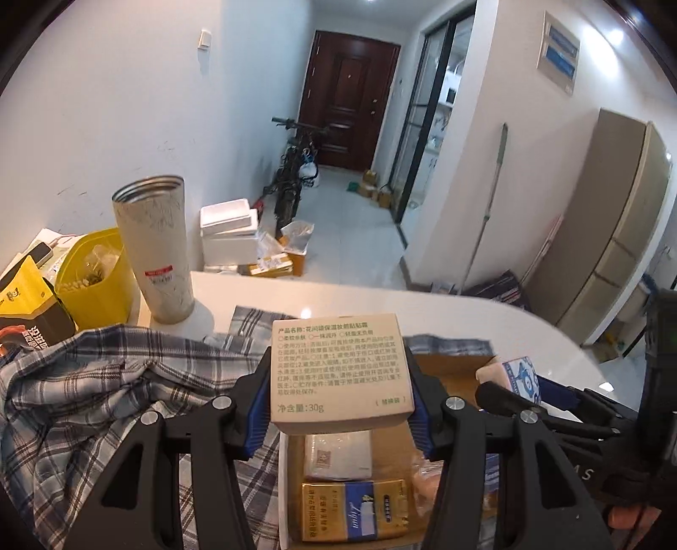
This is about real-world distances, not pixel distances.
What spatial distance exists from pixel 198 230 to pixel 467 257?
154.6 cm

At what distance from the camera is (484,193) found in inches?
48.02

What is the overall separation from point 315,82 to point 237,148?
245.3 cm

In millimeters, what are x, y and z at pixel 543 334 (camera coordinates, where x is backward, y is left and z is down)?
(-408, -424, 100)

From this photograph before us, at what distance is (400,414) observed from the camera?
0.081 meters

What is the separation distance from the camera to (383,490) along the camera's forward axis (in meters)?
0.163

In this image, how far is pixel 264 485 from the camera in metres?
0.168

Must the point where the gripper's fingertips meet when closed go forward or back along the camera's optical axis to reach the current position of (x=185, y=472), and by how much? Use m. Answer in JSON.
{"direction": "forward", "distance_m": 0.023}

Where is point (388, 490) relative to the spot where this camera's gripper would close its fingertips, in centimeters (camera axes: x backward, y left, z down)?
(-3.4, -4.2, 13.5)

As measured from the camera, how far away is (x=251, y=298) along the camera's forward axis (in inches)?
13.61

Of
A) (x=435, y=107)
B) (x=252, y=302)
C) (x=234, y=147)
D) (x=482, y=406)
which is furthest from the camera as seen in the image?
(x=435, y=107)

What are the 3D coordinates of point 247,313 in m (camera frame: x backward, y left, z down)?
(-0.318, 0.116, 0.035)

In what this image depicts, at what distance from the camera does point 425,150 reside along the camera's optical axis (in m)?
2.296

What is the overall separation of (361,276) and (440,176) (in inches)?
32.54

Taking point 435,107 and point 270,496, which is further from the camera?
point 435,107

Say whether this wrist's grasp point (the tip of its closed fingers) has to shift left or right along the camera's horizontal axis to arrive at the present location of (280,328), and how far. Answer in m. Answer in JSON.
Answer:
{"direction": "left", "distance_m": 0.023}

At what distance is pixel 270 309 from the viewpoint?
1.105ft

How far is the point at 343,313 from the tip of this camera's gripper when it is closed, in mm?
228

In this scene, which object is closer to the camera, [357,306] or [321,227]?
[357,306]

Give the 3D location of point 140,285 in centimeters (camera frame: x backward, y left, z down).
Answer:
(-23.5, 22.6, 0.0)

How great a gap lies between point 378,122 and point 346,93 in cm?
63.9

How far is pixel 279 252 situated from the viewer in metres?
1.446

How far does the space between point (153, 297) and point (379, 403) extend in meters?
0.280

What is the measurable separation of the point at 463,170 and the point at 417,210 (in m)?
1.495

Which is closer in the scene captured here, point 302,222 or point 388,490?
point 388,490

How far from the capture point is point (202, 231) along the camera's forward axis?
3.580 ft

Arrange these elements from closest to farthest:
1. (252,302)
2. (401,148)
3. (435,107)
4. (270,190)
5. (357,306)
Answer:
(252,302) → (357,306) → (435,107) → (270,190) → (401,148)
